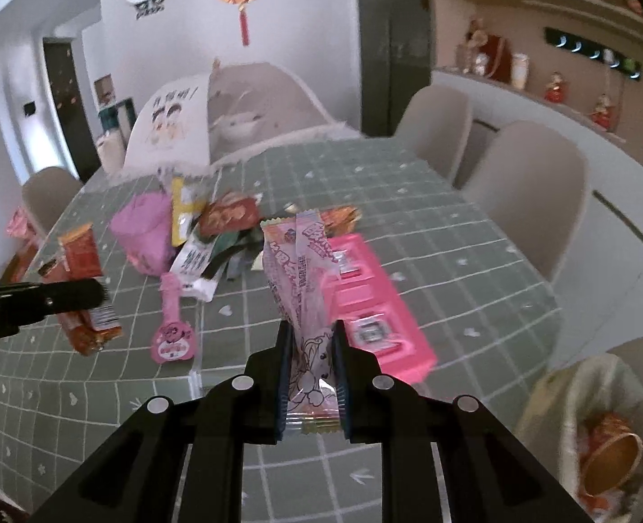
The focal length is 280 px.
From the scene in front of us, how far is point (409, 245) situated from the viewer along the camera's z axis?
1.171 ft

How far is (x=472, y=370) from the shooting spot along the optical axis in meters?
0.224

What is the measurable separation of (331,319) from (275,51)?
2050mm

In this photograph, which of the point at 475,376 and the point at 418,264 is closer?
the point at 475,376

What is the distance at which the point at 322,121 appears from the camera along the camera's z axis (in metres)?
0.734

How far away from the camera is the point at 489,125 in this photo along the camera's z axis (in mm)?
906

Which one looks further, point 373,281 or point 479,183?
point 479,183

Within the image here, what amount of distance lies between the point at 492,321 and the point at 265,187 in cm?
41.8

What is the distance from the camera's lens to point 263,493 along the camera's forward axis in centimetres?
15.5

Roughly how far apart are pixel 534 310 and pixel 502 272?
7.0 cm

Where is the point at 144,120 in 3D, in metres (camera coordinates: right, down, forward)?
(-0.502, -0.404, 0.602)

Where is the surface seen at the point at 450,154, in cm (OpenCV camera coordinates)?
(48.8, -40.0, 91.7)

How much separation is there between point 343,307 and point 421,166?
438mm

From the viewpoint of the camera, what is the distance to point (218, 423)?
60mm

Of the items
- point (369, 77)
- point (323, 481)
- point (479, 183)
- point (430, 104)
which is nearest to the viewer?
point (323, 481)

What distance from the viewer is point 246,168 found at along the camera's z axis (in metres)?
0.553

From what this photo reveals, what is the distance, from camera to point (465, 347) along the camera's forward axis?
0.797 feet

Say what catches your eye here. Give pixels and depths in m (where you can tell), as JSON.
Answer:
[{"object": "food cover", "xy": [229, 106], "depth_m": 0.721}, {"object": "red packet", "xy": [229, 214], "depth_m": 0.325}, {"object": "pink flat box", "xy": [373, 300], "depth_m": 0.245}, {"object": "white wrapper", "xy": [193, 264], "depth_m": 0.300}, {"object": "purple pouch", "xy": [143, 232], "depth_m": 0.263}, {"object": "cloth-lined bin", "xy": [598, 426]}]
